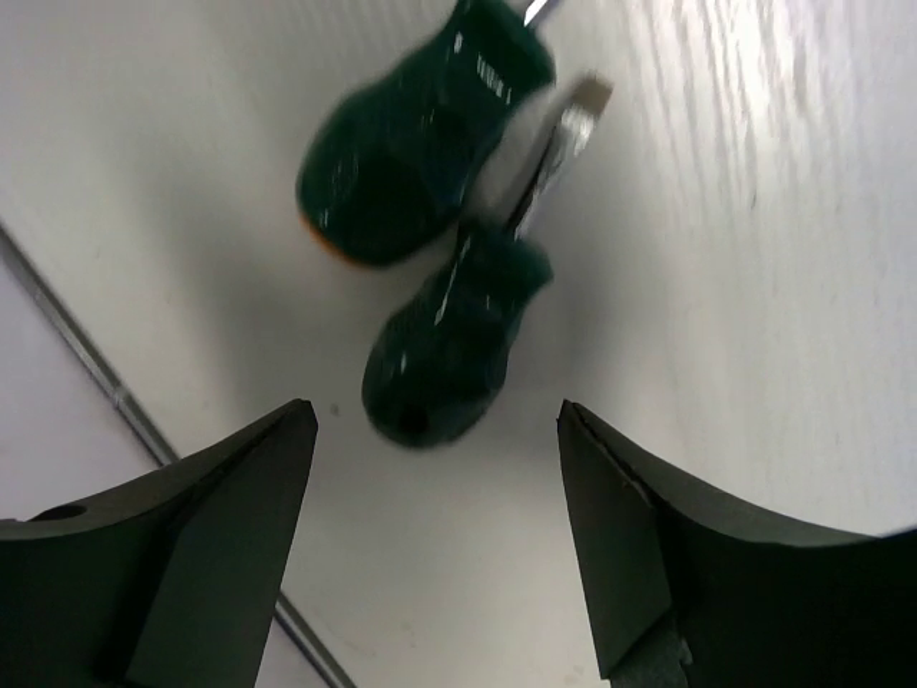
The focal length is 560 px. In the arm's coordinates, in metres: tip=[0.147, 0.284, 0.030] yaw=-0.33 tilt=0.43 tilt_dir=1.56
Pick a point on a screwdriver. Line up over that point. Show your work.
Screwdriver: at (393, 164)
Where the gripper would land: (435, 415)
Error right in the image ≈ -0.006 m
Error up in the image ≈ 0.066 m
Image right, in the arm's axes = (cos(yaw), sin(yaw)) = (cos(-0.33), sin(-0.33)) = (0.946, -0.324)
Image up, in the arm's axes = (-sin(yaw), cos(yaw)) = (0.324, 0.946)
Move = error right × image right + error up × image up = -0.006 × (0.946, -0.324) + 0.066 × (0.324, 0.946) = (0.016, 0.064) m
Goal = tip + move = (0.147, 0.284) + (0.016, 0.064) = (0.163, 0.348) m
Distance to move = √(0.016² + 0.064²) = 0.066 m
Already lined up (within 0.02 m)? 0.066 ≥ 0.02, so no
